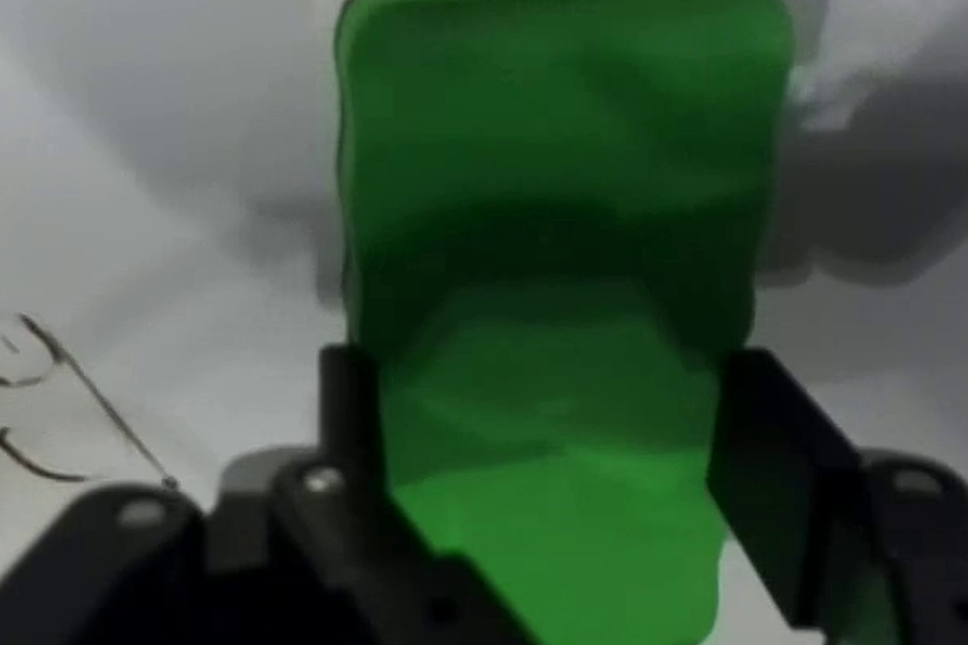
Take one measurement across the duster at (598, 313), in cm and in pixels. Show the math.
Physical size ≈ 5.4 cm
Edge pixels: (349, 317), (753, 311)
Apparent size = √((753 - 349)² + (317 - 311)²) = 404 px
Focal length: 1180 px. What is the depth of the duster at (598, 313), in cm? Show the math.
Distance from the camera = focal length · physical size / apparent size = 1180 · 5.4 / 404 = 15.8 cm
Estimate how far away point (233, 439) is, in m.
0.213
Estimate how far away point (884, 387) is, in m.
0.190
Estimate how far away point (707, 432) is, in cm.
16.3
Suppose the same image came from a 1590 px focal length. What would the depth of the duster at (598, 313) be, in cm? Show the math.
Distance from the camera = focal length · physical size / apparent size = 1590 · 5.4 / 404 = 21.3 cm
